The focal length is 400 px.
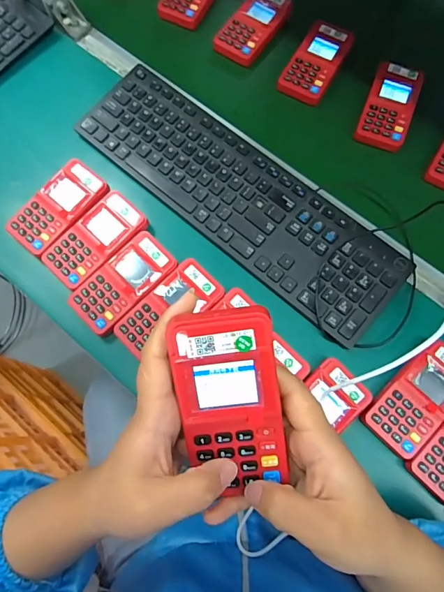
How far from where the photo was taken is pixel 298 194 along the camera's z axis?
18.94 inches

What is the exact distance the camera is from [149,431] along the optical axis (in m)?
0.23

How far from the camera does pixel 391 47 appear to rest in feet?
2.11

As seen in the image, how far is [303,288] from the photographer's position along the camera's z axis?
1.485ft

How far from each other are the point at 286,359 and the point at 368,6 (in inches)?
23.44

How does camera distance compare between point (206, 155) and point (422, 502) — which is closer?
point (422, 502)

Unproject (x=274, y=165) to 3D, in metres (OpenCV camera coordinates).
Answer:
(0.064, -0.160, 0.493)

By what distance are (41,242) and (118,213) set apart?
0.312 feet

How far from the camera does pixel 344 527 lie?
216 millimetres

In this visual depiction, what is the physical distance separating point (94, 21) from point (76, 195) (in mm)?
294

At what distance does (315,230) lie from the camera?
0.47 m

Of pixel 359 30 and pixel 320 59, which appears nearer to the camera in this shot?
pixel 320 59

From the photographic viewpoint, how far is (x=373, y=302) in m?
0.45

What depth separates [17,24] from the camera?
0.56 m

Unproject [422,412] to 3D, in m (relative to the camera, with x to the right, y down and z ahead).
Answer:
(0.204, 0.118, 0.411)

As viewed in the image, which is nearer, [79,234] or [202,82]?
[79,234]

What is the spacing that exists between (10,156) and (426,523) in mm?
623

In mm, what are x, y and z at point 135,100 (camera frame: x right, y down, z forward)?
(-112, -251, 519)

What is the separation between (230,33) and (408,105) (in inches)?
10.27

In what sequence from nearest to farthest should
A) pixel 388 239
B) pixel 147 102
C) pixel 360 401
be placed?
pixel 360 401
pixel 388 239
pixel 147 102

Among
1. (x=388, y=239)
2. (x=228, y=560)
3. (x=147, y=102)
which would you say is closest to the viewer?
(x=228, y=560)

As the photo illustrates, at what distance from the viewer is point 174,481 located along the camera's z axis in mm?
219

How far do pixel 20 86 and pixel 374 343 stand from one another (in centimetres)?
56.8
